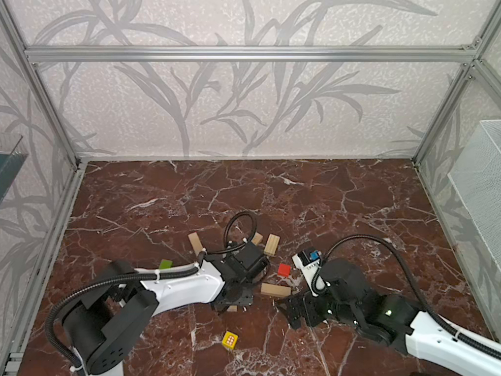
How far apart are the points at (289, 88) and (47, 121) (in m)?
0.740
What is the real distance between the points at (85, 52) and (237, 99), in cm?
44.2
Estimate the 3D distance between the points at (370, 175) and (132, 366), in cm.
90.5
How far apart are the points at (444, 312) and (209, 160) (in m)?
0.807
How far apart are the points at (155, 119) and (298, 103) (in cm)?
45.4
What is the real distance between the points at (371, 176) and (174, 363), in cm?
83.2
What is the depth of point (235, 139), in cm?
122.9
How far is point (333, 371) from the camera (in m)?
0.823
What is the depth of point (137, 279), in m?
0.512
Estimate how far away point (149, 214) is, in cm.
109.5
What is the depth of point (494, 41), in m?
0.925
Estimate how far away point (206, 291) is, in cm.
62.2
